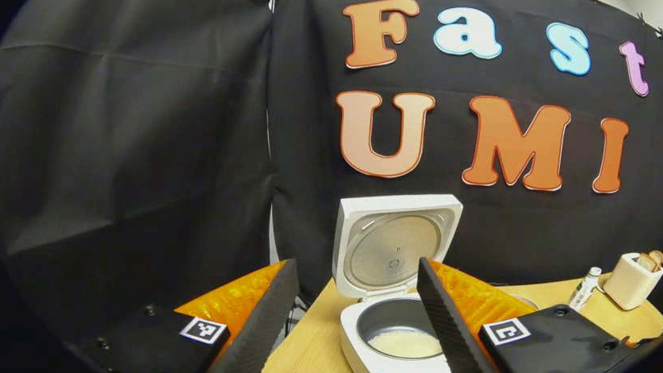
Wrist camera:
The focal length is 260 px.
whats closer to the camera the spot at (187, 143) or the spot at (426, 99)
Tell me briefly.
The spot at (187, 143) is closest.
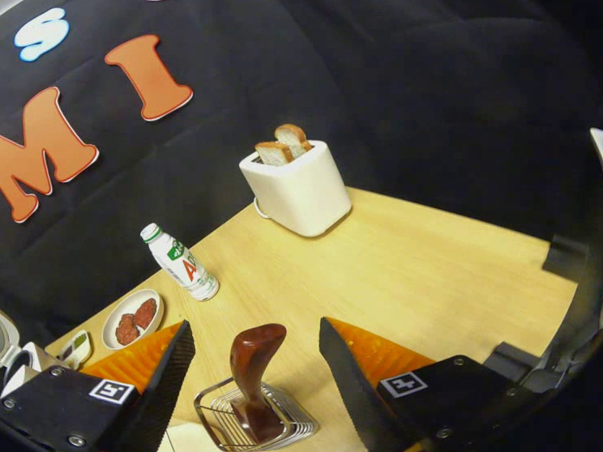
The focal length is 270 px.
whats closer to the camera the spot at (314, 94) or the spot at (407, 313)
Tell me briefly.
The spot at (407, 313) is closest.
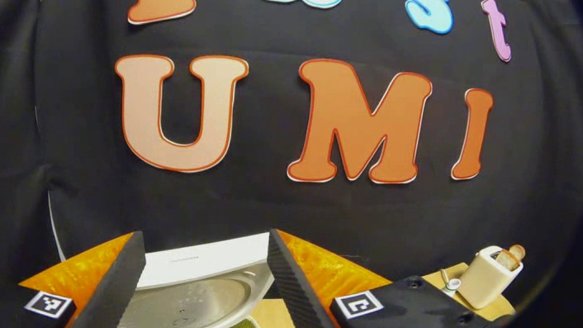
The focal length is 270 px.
whats closer to the camera the spot at (352, 281) or the spot at (277, 69)
Tell me briefly.
The spot at (352, 281) is closest.
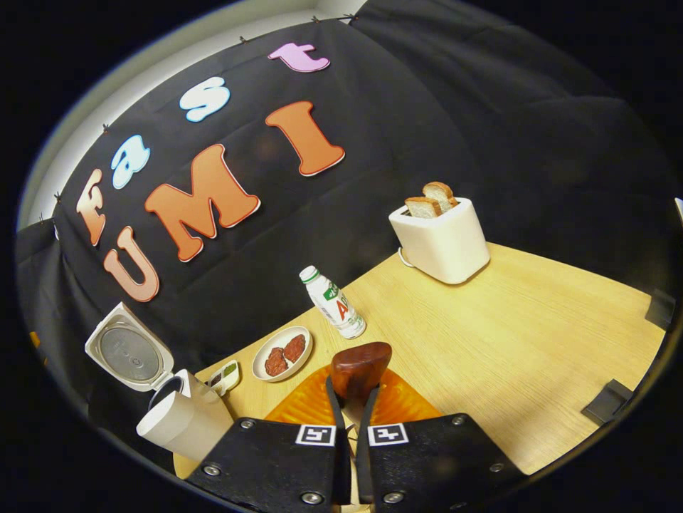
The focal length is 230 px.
whats closer to the camera the spot at (272, 405) or the spot at (444, 368)
Tell me briefly.
The spot at (444, 368) is closest.
